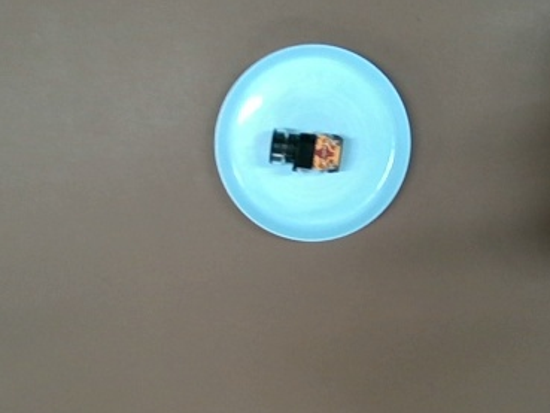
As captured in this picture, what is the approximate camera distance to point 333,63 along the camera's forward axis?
1.797 ft

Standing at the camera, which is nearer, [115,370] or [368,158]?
[368,158]

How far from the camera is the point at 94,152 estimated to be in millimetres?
592

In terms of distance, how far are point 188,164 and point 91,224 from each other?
122mm

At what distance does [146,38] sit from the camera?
0.570m

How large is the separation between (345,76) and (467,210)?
0.178 meters

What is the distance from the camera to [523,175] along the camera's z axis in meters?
0.561

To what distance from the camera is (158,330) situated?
2.024 feet

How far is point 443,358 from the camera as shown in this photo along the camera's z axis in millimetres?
596

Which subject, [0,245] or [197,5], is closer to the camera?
[197,5]

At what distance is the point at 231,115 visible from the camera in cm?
56.2

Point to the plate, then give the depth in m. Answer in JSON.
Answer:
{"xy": [321, 212], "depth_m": 0.576}

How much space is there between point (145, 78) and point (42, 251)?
0.214 m

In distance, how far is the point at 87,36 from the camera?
0.574 m

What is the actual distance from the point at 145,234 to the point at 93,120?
126 millimetres

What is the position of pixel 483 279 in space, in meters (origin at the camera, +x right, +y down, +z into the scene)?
(0.212, 0.074, 0.580)

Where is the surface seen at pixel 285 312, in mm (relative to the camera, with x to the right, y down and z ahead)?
(11, 111, 602)

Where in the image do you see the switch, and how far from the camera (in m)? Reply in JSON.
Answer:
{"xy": [307, 149], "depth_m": 0.544}
